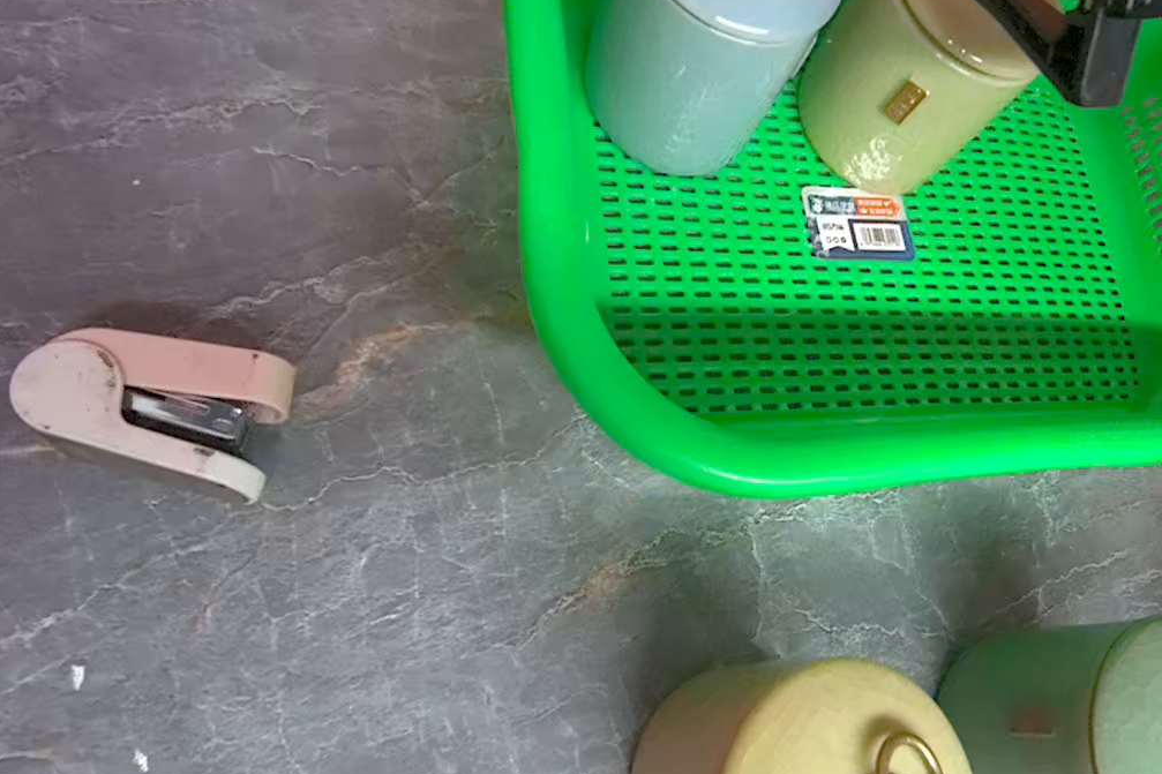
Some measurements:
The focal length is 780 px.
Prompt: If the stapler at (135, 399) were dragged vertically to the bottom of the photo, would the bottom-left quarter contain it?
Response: yes

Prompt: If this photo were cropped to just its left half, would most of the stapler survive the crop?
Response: yes

